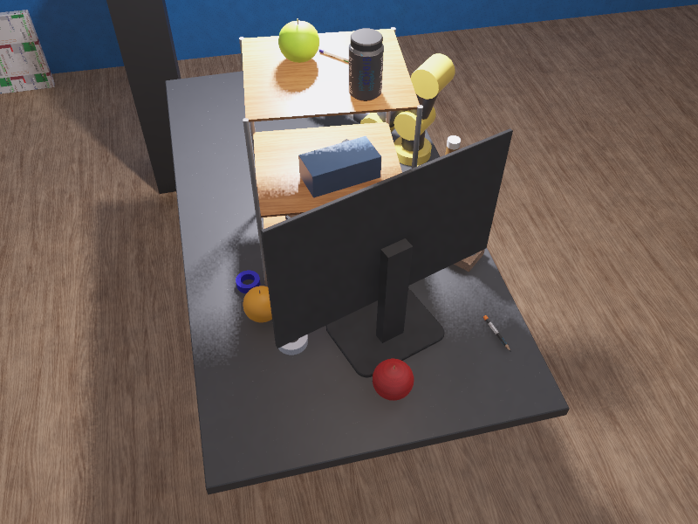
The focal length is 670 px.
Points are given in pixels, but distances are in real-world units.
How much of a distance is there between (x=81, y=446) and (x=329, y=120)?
4.461 feet

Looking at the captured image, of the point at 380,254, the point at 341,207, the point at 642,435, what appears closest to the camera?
the point at 341,207

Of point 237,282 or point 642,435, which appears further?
point 642,435

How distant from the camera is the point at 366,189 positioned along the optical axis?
1.12 metres

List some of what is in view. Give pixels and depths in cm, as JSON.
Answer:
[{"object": "box", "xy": [339, 166], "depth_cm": 137.9}, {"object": "jar", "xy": [366, 64], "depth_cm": 116.6}, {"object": "monitor", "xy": [382, 254], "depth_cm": 125.2}]

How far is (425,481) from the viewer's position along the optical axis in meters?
2.19

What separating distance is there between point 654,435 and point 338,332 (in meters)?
1.43

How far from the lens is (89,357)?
2500mm

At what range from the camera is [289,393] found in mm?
1365

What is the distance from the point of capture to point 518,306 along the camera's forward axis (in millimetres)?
2672

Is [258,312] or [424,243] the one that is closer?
[424,243]

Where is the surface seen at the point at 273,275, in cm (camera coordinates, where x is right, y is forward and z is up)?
(-12.7, 113.5, -2.3)

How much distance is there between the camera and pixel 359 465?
222.0 centimetres

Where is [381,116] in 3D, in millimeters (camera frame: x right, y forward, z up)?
(87, 1794, 386)

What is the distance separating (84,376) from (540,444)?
1.63 m

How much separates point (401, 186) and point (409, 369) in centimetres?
38.2

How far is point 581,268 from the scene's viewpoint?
9.207 ft

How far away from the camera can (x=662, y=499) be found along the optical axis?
2.15 m
